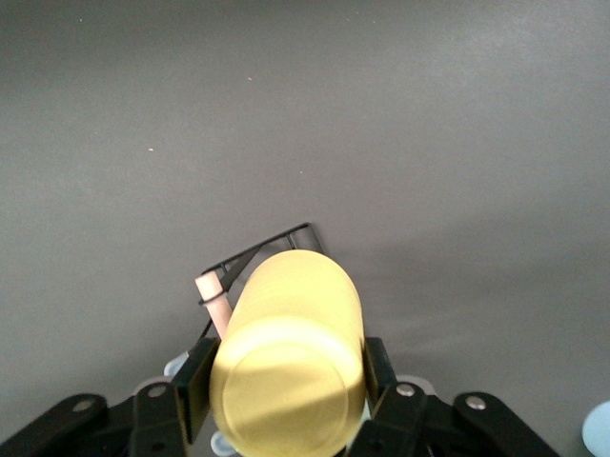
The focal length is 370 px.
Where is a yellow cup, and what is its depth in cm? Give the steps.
Location: (287, 381)
Edge pixels: (217, 353), (361, 353)
Size in pixels = 361 − 217 = 144 px
Actual size ≈ 5.2 cm
Distance from the camera = focal length × actual size / size in pixels = 370 × 5.2 / 144 = 13.4 cm
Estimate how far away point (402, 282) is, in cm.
40.9
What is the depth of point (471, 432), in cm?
9.9
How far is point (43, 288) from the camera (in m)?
0.414
